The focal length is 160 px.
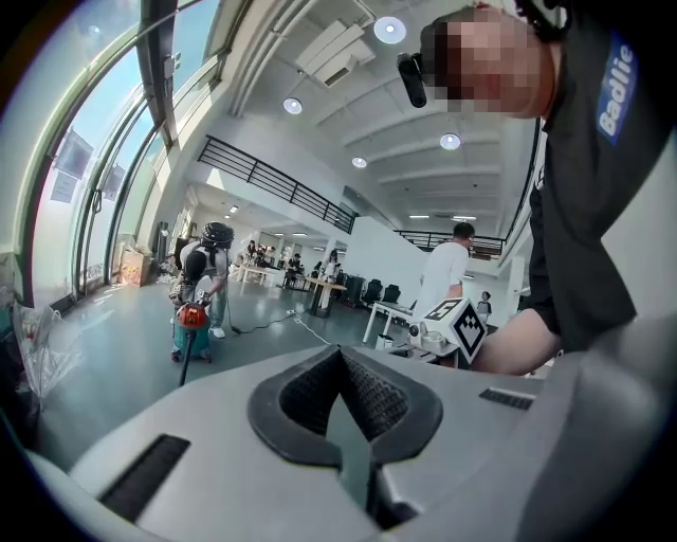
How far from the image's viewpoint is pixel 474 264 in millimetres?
4759

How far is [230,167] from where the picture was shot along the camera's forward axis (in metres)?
3.617

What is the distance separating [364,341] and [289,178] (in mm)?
5364

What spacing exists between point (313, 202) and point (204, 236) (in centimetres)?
515.5

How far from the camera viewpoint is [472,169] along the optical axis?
4.566m

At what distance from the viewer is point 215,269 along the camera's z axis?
1375 millimetres

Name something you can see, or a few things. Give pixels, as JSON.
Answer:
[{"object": "hose", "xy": [184, 368]}, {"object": "red vacuum cleaner", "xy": [190, 318]}]

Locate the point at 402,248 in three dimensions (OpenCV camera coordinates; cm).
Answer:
(221.4, -72.8, 537.0)

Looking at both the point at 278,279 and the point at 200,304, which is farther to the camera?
the point at 278,279

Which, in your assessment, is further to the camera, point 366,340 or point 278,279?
point 278,279

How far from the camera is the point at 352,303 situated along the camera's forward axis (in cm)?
555.1

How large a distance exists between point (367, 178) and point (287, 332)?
779.0 cm

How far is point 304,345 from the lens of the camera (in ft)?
6.611

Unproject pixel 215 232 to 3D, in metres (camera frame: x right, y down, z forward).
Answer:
(-1.220, -0.360, 1.324)

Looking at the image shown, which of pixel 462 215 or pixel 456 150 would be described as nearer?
pixel 456 150

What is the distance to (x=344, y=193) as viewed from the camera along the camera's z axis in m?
7.545

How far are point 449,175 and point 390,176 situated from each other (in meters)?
2.664

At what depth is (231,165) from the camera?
3.578 metres
